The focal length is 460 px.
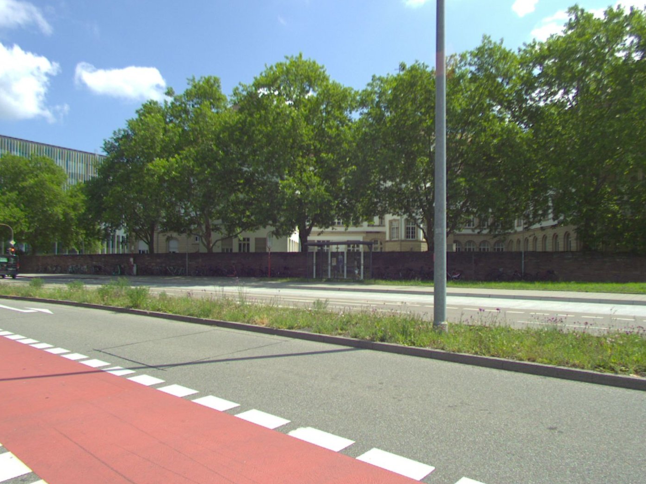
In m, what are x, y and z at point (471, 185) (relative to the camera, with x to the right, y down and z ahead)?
(9.36, -3.48, 29.44)

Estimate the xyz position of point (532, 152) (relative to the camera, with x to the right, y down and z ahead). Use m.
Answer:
(14.40, -6.00, 32.10)

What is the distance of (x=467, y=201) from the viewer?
108ft

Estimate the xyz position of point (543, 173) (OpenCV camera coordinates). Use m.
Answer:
(14.95, -4.53, 31.76)

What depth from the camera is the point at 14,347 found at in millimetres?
7741

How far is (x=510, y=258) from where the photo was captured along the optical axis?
34867 mm

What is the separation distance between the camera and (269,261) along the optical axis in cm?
3519

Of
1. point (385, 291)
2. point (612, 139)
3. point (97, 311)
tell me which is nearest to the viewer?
point (97, 311)

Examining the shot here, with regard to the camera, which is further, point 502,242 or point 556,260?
point 502,242

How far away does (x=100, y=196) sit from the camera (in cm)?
4401

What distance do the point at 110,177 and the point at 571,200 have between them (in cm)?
3878

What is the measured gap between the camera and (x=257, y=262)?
4123 centimetres

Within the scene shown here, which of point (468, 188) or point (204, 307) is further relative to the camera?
point (468, 188)

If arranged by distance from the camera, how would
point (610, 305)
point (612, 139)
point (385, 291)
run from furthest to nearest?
point (612, 139) > point (385, 291) > point (610, 305)

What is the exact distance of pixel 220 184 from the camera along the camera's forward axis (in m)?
34.9

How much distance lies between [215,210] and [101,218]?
10.6 m

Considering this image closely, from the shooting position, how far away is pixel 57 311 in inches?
509

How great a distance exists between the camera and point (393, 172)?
3064 cm

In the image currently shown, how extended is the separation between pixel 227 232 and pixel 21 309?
1387 inches

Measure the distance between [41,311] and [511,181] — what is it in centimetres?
2753

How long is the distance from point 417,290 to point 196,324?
1498 cm

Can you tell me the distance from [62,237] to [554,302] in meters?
69.0

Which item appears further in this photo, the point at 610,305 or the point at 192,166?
the point at 192,166
